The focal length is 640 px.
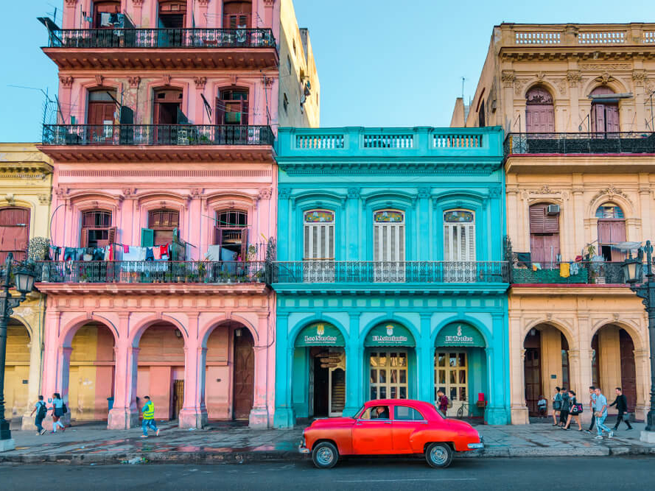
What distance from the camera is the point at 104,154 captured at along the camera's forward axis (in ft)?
75.5

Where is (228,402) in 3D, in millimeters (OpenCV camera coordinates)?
(-3640, 5748, 23605)

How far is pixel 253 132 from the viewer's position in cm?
2294

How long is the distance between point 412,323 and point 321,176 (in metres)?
6.16

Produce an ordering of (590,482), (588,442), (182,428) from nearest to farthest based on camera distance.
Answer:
(590,482), (588,442), (182,428)

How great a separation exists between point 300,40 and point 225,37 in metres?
7.84

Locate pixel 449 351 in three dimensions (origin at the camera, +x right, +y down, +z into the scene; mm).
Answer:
(4465, 3896, 23513)

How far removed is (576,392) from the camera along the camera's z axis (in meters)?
21.3

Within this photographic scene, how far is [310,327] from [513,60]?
12.2 meters

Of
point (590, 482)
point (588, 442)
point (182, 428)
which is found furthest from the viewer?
point (182, 428)

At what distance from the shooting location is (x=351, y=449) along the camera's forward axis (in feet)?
45.0

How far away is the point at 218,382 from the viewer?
23.8 metres

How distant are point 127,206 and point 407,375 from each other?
11743 millimetres

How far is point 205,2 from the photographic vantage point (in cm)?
2437

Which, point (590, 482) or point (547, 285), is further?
point (547, 285)

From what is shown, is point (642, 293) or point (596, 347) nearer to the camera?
point (642, 293)

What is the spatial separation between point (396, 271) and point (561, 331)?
21.3 feet

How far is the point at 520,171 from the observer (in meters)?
22.5

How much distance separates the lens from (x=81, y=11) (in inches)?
959

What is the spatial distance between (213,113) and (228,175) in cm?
241

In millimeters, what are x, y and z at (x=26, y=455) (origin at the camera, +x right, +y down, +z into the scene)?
(-7472, 5209, 16082)

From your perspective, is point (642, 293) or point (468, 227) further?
point (468, 227)

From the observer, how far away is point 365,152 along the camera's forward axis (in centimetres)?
2313
